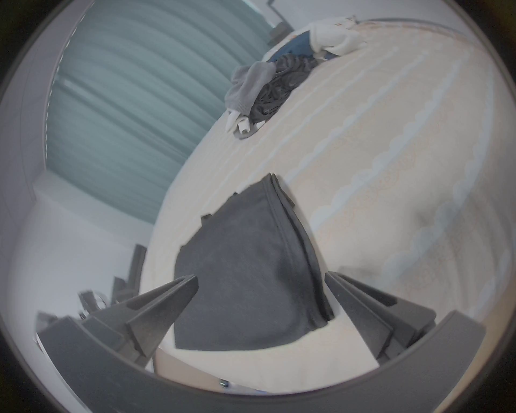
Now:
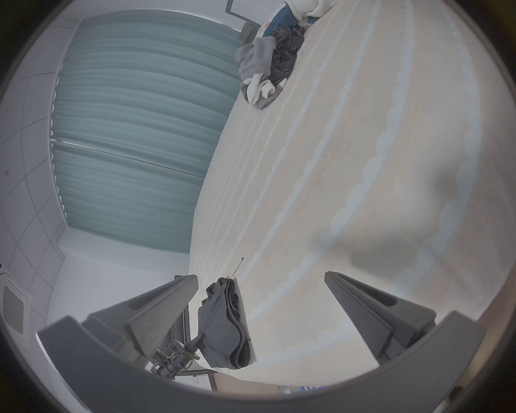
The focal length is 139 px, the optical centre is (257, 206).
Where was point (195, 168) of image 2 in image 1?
[181, 147]
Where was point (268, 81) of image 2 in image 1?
[246, 119]
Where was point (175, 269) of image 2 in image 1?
[137, 237]
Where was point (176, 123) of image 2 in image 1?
[176, 97]
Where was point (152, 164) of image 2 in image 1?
[141, 130]
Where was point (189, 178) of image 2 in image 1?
[173, 155]
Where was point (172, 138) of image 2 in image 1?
[167, 110]
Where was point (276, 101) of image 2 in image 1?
[248, 140]
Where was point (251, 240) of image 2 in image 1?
hidden
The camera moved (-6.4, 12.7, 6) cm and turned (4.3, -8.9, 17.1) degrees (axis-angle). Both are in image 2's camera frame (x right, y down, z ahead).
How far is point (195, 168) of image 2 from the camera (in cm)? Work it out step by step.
In image 1: (181, 147)
Lens distortion: too large to triangulate
Estimated depth ≈ 159.5 cm
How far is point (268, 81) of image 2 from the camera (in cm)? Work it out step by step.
In image 1: (246, 119)
Lens distortion: too large to triangulate
Estimated depth ≈ 27.6 cm
